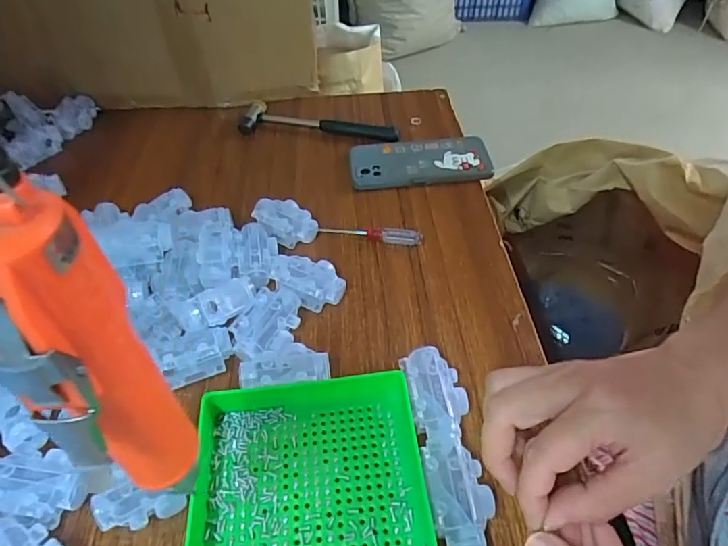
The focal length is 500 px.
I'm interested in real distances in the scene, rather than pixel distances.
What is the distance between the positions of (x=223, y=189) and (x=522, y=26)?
2.093m

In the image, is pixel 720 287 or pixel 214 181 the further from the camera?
pixel 214 181

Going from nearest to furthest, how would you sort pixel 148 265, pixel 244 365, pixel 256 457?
pixel 256 457 → pixel 244 365 → pixel 148 265

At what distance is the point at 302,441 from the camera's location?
36.2cm

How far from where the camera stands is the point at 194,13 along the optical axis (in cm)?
58.9

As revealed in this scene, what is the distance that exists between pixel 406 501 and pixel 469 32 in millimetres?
2307

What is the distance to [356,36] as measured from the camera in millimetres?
796

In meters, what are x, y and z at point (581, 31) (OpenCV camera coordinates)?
(0.935, -1.042, 2.124)

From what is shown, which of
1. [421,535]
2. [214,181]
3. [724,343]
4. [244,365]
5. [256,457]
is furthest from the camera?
[214,181]

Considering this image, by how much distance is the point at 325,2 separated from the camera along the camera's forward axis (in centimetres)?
186.1

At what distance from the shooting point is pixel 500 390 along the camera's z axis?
27.7 centimetres

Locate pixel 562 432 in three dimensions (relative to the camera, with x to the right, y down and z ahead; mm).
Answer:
(99, 79, 251)

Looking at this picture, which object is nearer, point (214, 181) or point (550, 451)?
point (550, 451)

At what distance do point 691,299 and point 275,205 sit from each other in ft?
1.476

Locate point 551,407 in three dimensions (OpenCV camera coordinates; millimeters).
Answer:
(98, 70, 263)

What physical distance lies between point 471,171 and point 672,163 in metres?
0.252

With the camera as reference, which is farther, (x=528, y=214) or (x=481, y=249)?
(x=528, y=214)

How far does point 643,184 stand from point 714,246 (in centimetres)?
12.4

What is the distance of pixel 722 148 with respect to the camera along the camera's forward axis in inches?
68.04

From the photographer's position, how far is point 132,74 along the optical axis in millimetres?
665

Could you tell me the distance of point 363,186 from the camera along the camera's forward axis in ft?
1.835

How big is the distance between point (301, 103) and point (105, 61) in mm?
266

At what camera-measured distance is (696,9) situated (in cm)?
203.0
